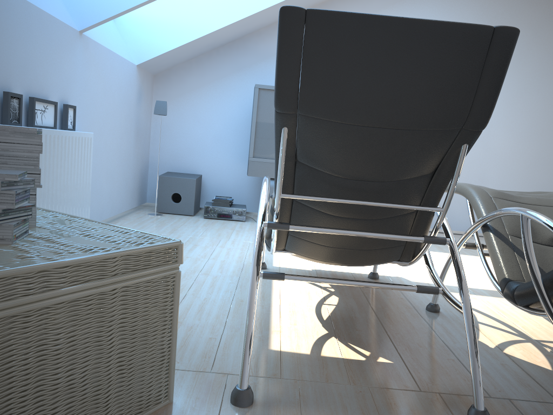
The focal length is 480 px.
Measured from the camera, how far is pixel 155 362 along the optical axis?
140 centimetres

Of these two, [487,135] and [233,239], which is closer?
[233,239]

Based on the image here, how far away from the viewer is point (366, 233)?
1889 mm

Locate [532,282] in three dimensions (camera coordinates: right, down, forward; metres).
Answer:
(0.88, 0.26, 1.65)

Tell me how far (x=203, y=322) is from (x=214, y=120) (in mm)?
3710

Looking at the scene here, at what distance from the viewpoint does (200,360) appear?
1786mm

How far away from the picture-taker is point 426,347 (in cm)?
211

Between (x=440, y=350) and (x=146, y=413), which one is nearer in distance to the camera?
(x=146, y=413)

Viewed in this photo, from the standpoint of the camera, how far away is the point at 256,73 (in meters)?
5.45

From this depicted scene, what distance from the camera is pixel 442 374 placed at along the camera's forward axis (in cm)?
185

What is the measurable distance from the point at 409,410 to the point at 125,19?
14.7 ft

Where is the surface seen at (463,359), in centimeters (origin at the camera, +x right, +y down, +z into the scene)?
(79, 64, 202)

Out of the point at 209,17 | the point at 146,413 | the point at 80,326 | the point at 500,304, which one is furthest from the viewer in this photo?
the point at 209,17

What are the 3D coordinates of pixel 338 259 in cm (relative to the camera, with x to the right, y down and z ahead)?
(28, 23, 215)

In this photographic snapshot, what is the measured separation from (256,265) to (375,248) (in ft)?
2.00

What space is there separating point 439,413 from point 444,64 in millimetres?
1122

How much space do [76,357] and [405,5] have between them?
5310mm

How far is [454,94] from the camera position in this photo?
1.55m

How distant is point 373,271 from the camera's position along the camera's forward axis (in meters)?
3.21

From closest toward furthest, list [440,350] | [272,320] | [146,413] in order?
[146,413], [440,350], [272,320]

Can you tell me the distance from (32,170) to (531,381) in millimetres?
1934

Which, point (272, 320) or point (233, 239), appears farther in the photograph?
point (233, 239)

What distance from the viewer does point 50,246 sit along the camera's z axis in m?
1.20
